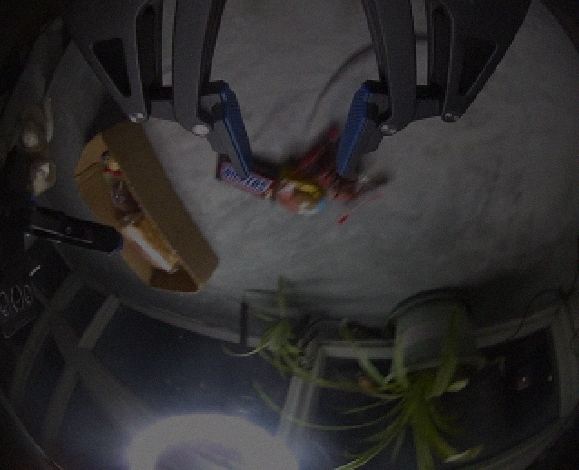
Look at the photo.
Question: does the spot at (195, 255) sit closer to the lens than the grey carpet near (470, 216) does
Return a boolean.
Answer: false

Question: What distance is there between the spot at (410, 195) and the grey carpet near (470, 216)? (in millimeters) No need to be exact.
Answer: approximately 84 millimeters

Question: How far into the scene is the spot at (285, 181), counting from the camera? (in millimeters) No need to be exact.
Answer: approximately 201 millimeters

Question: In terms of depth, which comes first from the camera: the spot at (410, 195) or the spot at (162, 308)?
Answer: the spot at (410, 195)

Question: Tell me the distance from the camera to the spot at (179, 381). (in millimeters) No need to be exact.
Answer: approximately 438 millimeters

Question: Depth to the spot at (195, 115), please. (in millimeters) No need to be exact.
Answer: approximately 67 millimeters

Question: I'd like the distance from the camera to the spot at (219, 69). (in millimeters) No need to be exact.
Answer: approximately 162 millimeters

